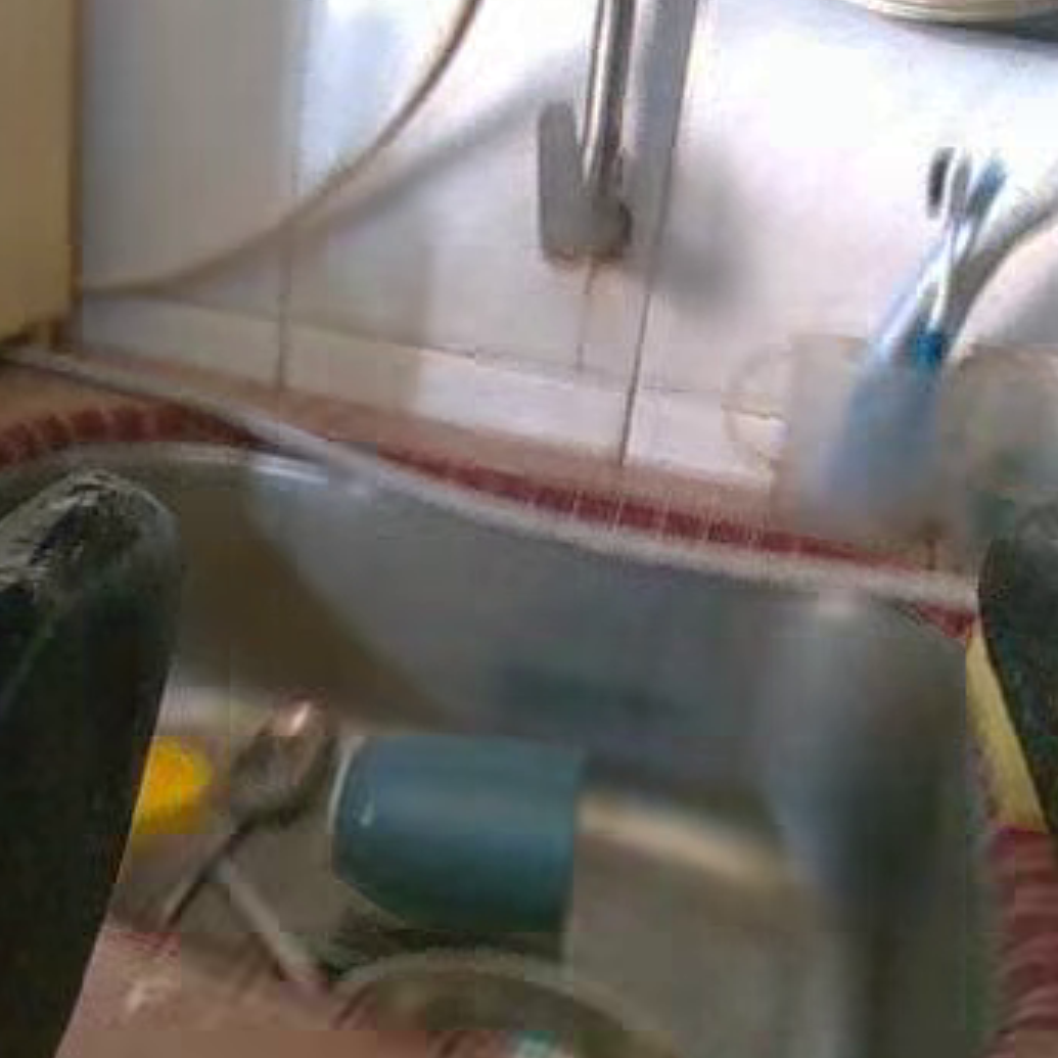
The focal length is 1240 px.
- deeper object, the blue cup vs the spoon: spoon
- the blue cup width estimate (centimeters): 9
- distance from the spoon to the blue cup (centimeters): 13
